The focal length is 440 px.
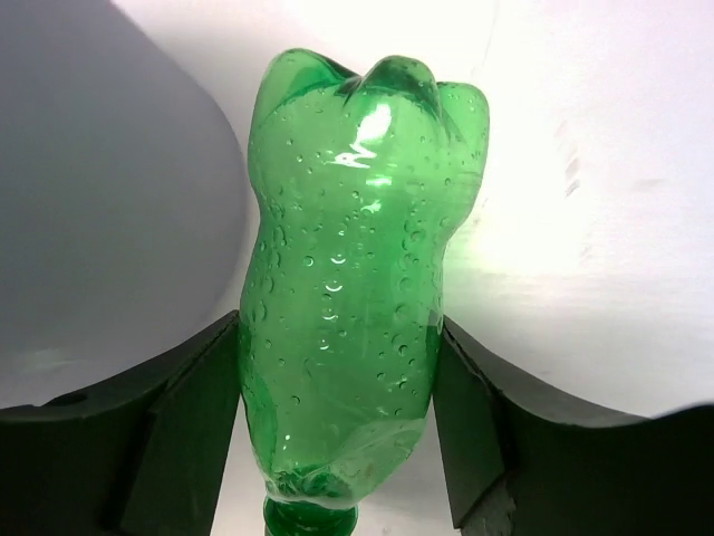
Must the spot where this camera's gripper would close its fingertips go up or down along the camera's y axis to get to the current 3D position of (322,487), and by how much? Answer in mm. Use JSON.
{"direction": "down", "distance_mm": 43}

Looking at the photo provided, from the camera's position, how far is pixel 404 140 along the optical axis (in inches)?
4.21

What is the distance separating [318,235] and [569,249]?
0.143 metres

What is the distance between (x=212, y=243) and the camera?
21.9cm

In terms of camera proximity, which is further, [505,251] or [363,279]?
[505,251]

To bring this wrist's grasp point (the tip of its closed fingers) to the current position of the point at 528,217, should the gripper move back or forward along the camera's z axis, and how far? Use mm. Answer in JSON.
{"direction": "forward", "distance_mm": 60}

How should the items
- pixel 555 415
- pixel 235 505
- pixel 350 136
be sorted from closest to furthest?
pixel 555 415
pixel 350 136
pixel 235 505

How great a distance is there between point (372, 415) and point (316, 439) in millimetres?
16

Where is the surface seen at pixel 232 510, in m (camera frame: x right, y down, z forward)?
(-0.069, 0.131, 0.240)

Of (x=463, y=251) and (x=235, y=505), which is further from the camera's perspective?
(x=235, y=505)

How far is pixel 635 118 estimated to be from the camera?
199mm

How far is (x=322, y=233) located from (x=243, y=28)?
0.190 metres

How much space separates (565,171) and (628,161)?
0.028 meters

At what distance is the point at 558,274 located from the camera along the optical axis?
206 millimetres

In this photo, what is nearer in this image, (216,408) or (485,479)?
(485,479)

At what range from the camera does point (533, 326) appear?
0.682 feet

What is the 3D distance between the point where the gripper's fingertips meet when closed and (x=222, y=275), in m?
0.105

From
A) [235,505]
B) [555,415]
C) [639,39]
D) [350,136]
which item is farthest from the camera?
[235,505]

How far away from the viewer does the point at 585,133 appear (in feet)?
0.669

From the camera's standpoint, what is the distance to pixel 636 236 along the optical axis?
19.9 centimetres

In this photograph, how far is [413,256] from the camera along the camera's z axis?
11.8cm

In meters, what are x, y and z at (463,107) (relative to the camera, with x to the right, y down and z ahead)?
(0.028, -0.045, 0.116)

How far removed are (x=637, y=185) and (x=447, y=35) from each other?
0.384 feet

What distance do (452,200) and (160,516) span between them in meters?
0.098

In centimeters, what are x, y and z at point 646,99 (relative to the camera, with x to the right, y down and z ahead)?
(13.3, -8.0, 19.9)

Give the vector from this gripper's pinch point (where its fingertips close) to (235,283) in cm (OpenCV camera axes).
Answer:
(-6.0, -1.2, 8.9)

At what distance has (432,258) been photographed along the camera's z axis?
12.2 cm
